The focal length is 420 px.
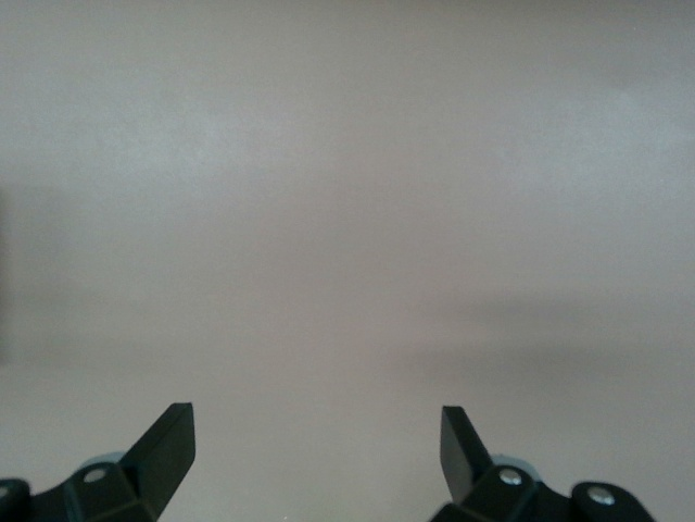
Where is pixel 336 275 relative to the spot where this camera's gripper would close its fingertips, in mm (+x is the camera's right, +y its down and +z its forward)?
(-8, -42, 402)

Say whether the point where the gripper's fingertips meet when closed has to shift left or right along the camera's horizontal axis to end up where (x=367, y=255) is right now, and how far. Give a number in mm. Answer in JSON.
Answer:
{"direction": "right", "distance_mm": 34}

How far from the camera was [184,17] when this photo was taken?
1.709 feet

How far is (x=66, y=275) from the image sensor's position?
0.570m

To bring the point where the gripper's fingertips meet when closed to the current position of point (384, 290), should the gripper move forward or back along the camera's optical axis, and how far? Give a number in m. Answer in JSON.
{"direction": "forward", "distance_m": 0.404}

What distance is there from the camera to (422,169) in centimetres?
54.4

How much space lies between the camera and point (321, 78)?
1.737 feet

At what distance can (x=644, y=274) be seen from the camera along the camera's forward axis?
1.836 ft

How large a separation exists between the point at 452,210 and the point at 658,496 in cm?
51.4

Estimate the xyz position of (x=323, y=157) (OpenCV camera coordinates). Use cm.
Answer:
(-3.5, -13.6, 54.4)

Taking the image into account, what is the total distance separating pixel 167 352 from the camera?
0.584m

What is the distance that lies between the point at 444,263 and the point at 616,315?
247 millimetres

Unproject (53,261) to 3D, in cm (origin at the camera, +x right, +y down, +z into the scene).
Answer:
(-40.4, -0.2, 56.8)

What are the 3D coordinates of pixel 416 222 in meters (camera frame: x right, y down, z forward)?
(0.087, -0.053, 0.554)

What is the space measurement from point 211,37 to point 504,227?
0.447 metres

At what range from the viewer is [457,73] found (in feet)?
1.727

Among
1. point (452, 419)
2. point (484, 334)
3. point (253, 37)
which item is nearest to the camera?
point (452, 419)

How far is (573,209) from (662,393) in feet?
0.961

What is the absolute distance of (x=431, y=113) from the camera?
534 millimetres

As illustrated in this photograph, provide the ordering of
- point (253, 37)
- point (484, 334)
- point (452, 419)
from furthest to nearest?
1. point (484, 334)
2. point (253, 37)
3. point (452, 419)

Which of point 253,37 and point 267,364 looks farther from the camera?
point 267,364

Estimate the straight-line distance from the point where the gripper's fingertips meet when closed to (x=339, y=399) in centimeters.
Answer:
44.7

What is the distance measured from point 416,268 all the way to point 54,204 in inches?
19.32

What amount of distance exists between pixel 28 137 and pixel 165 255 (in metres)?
0.231

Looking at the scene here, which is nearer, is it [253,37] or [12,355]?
[253,37]

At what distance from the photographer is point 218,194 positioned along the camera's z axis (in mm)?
552
